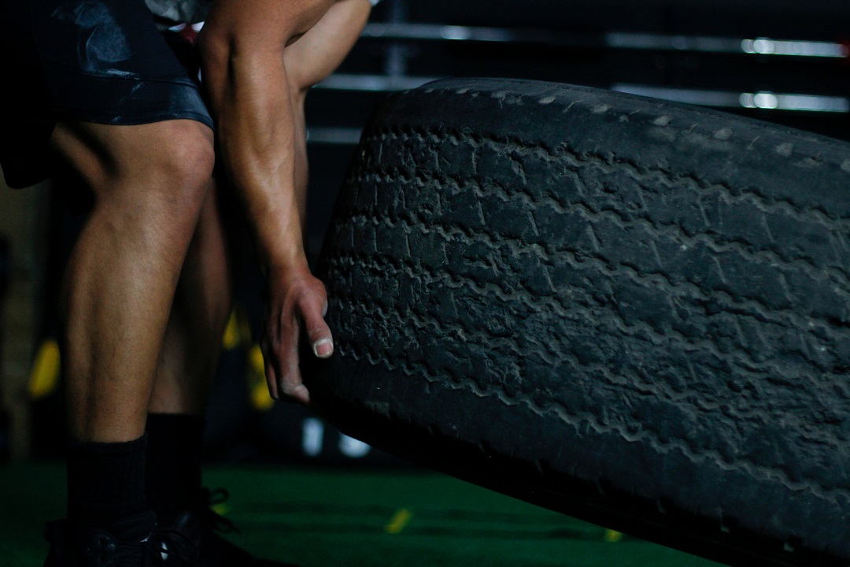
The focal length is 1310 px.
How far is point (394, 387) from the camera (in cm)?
112.6
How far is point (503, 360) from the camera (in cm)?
107.7
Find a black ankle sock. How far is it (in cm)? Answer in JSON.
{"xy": [173, 462], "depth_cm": 143.2}
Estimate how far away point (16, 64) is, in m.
1.228
